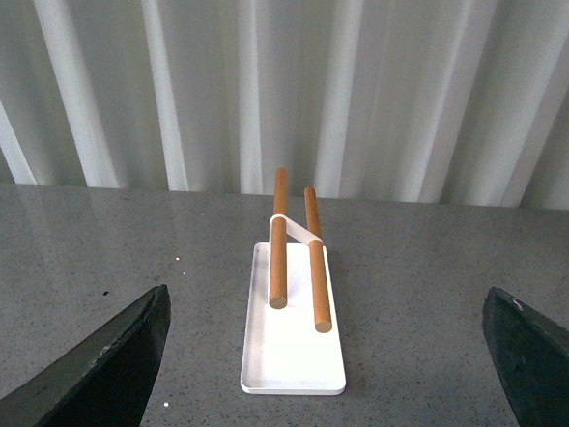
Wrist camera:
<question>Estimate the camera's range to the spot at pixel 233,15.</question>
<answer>Around 0.594 m.</answer>
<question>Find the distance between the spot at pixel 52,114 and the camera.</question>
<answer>Around 0.719 m.</answer>
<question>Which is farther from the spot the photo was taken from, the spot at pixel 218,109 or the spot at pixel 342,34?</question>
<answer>The spot at pixel 218,109.</answer>
